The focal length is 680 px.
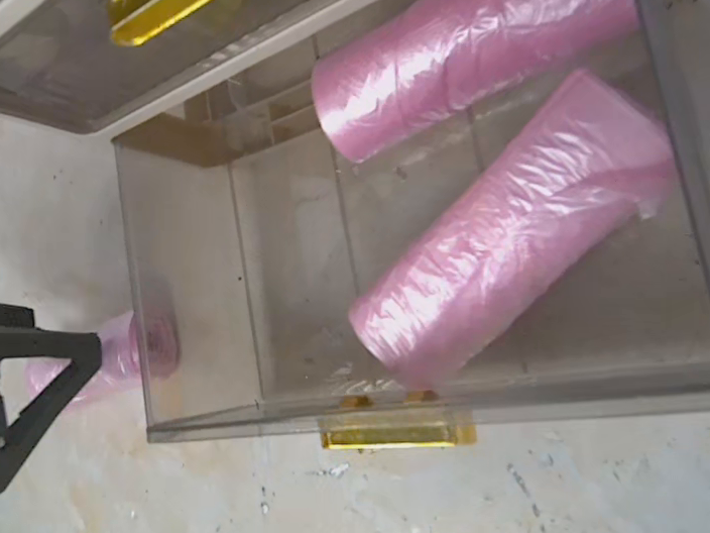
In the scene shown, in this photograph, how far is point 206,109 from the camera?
29.4cm

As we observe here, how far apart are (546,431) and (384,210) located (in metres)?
0.091

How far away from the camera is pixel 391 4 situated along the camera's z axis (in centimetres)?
24.1

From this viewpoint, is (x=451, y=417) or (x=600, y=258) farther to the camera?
(x=600, y=258)

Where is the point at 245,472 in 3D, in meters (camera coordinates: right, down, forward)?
(-0.052, 0.087, 0.310)

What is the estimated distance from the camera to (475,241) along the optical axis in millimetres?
217

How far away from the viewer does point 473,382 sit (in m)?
0.259

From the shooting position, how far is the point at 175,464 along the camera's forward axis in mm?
331

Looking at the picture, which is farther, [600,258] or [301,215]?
[301,215]

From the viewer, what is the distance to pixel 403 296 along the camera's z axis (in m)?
0.227

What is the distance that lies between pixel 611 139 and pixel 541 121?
0.021 m

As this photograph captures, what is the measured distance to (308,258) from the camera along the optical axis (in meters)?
0.301

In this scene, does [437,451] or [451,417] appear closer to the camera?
[451,417]

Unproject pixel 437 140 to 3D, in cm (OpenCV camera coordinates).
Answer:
(2.7, -4.4, 27.2)

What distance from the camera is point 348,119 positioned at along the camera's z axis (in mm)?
233

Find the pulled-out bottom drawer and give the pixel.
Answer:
[574,389]

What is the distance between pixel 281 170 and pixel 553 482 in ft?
0.506

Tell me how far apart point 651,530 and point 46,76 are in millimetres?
224
